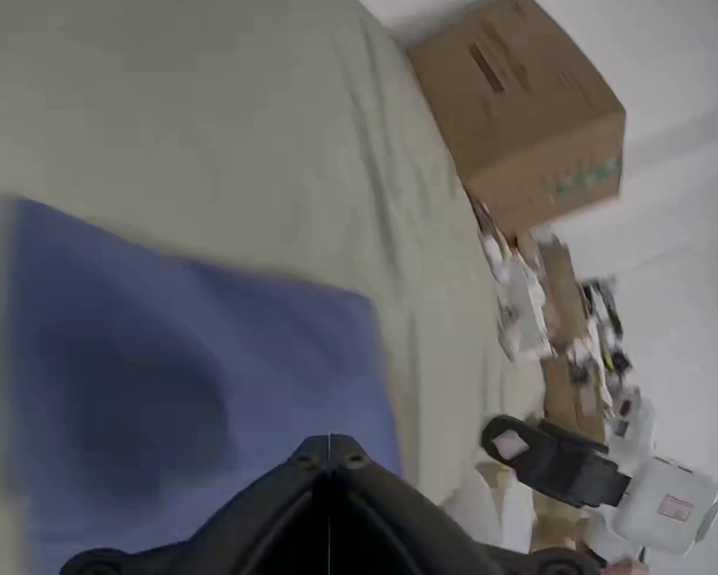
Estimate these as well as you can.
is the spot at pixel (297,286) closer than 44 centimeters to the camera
yes
